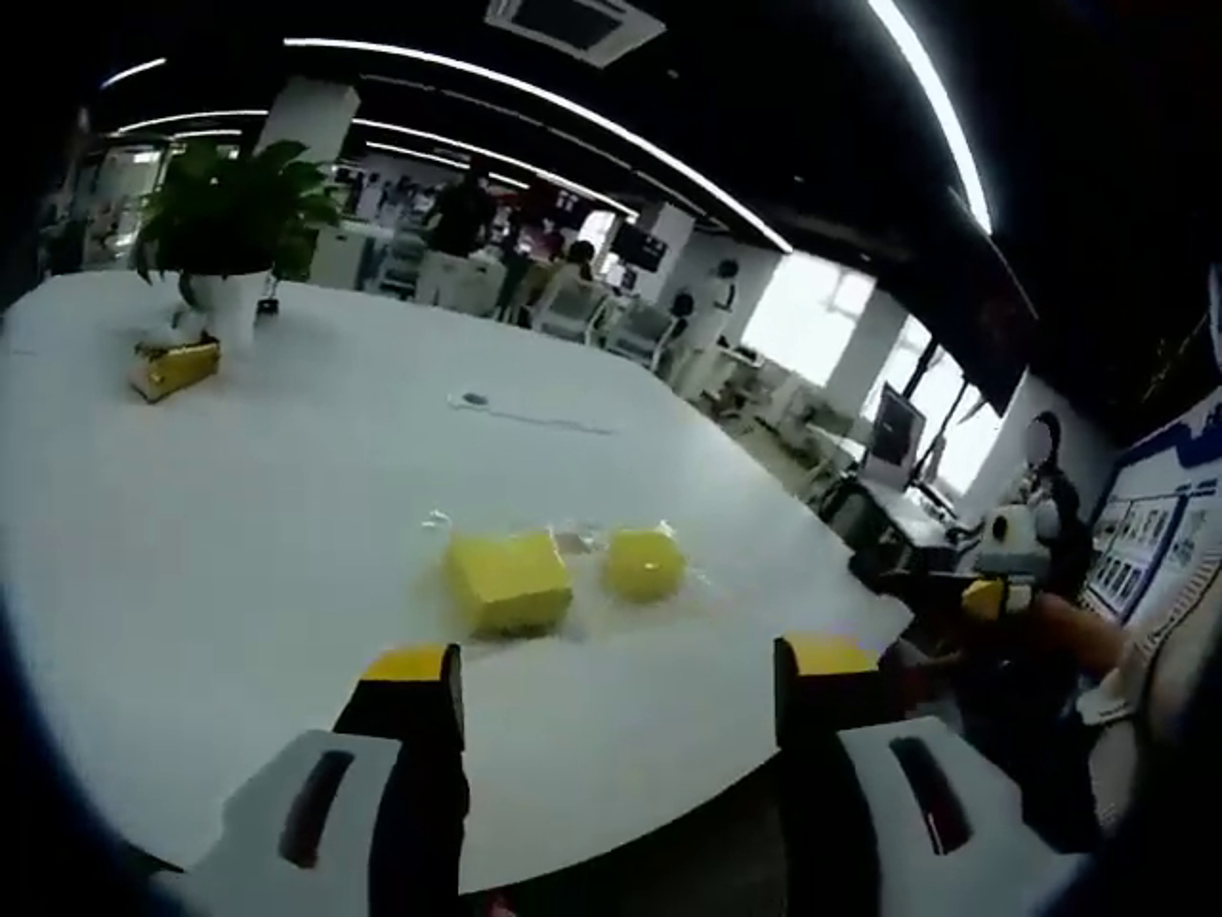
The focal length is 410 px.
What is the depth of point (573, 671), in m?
0.28
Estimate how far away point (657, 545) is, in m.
0.41
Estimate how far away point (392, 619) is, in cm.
24.4
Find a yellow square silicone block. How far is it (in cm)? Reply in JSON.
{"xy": [508, 577], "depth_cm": 28.5}
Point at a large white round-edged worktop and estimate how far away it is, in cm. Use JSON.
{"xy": [287, 516], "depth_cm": 26.0}
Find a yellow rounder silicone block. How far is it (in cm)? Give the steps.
Location: (646, 560)
Endpoints: (604, 564), (684, 564)
Span in pixels = 684 - 604 = 80 px
Real span ~ 8.2 cm
Depth = focal length * real span / span in pixels = 410 * 8.2 / 80 = 42.0 cm
